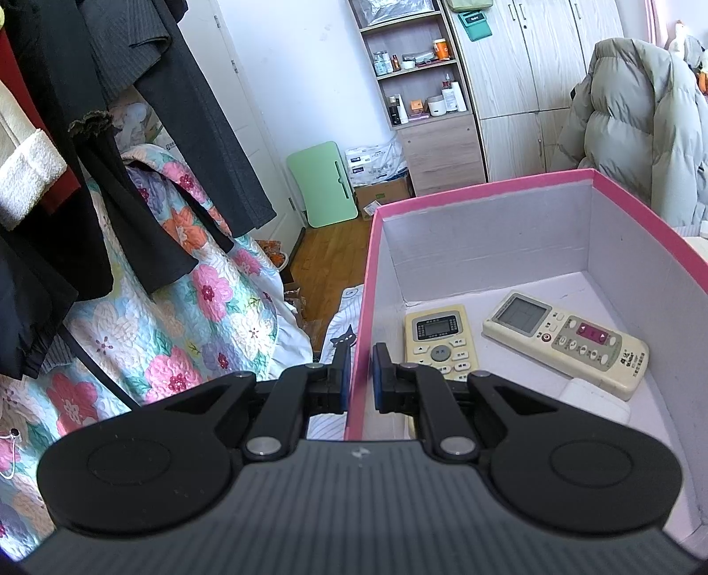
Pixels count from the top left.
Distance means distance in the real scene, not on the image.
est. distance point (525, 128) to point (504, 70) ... 0.35 meters
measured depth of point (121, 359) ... 0.52 meters
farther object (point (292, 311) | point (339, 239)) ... point (339, 239)
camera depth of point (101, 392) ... 0.48 meters
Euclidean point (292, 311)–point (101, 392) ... 0.75 meters
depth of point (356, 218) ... 2.32 meters
